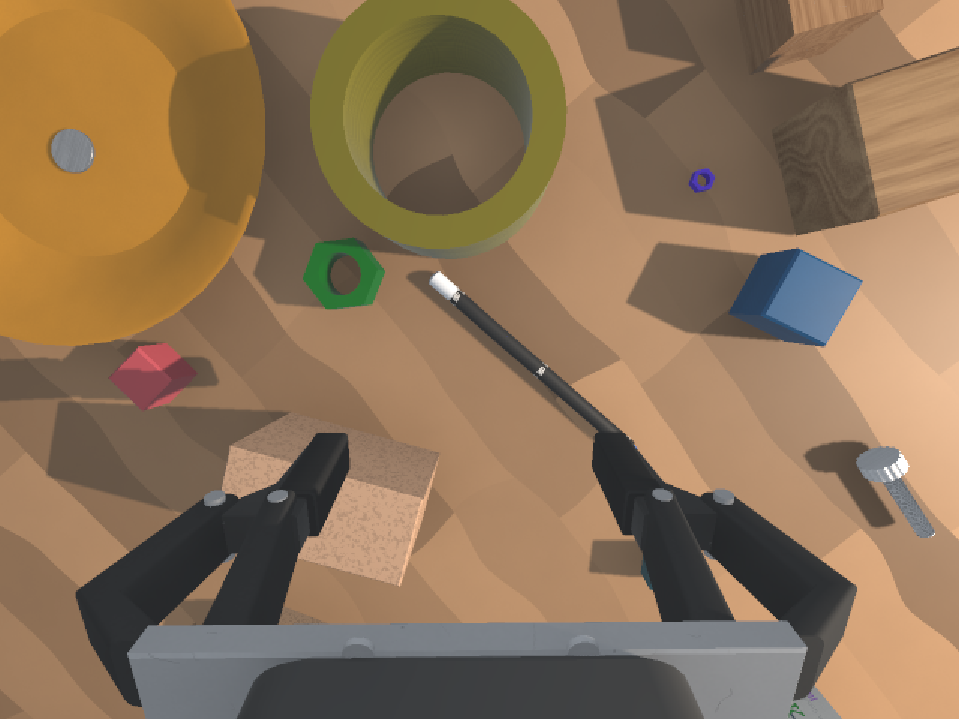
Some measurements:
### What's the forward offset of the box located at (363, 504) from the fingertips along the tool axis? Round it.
Something like 0.03 metres.

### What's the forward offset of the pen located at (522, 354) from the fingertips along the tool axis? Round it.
Something like 0.09 metres.

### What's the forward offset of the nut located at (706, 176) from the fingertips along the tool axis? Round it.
Something like 0.11 metres.

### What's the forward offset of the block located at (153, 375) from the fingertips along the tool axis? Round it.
Something like 0.09 metres.

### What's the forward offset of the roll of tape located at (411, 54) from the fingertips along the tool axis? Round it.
Something like 0.11 metres.

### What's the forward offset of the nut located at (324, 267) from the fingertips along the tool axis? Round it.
Something like 0.10 metres.

